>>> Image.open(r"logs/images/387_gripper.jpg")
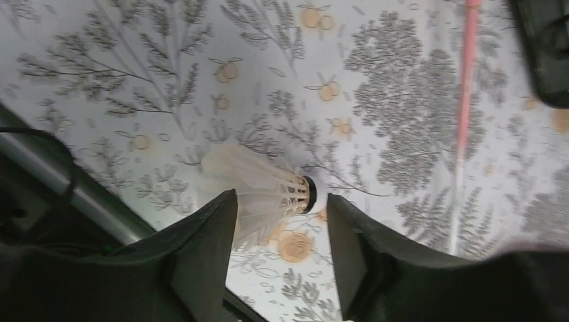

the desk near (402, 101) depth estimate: 0.216 metres
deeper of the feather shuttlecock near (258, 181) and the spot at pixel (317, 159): the spot at pixel (317, 159)
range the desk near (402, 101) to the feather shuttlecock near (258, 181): 0.127 metres
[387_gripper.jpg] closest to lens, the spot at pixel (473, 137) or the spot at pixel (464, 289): the spot at pixel (464, 289)
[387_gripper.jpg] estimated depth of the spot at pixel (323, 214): 0.228 metres
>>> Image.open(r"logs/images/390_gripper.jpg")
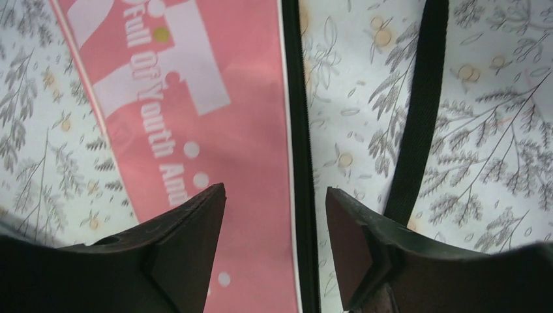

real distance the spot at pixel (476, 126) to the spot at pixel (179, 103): 0.207 metres
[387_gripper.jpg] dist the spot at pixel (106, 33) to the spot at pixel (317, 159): 0.149 metres
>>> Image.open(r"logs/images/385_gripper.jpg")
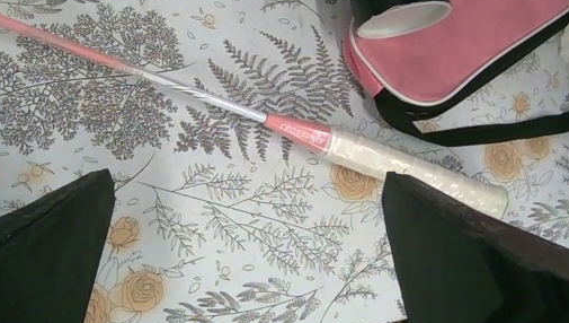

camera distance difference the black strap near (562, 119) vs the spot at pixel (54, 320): 0.348 metres
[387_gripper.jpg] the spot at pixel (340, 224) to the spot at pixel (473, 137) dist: 0.195 metres
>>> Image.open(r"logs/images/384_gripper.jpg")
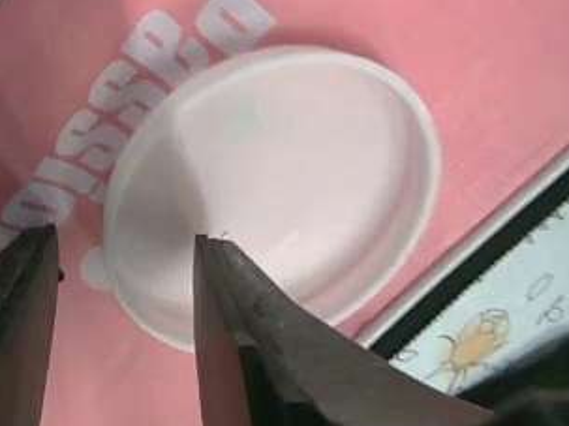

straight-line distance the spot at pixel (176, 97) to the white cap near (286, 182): 0.031 metres
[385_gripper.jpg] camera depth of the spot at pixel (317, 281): 0.360 metres
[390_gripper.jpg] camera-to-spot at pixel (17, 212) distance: 0.254 metres
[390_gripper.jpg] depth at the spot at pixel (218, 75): 0.199 metres
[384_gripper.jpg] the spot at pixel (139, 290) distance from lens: 0.150 metres
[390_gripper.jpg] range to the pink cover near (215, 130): 0.199 metres
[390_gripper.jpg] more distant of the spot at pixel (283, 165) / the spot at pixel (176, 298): the spot at pixel (283, 165)
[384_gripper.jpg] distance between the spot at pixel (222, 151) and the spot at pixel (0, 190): 0.039 metres
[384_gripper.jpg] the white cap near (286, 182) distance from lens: 0.154 metres
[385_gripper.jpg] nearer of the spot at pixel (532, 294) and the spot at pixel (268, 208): the spot at pixel (532, 294)
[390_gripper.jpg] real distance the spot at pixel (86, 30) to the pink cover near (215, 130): 0.130 metres
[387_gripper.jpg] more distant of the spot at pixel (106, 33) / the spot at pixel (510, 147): the spot at pixel (510, 147)
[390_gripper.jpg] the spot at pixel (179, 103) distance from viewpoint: 0.200 metres
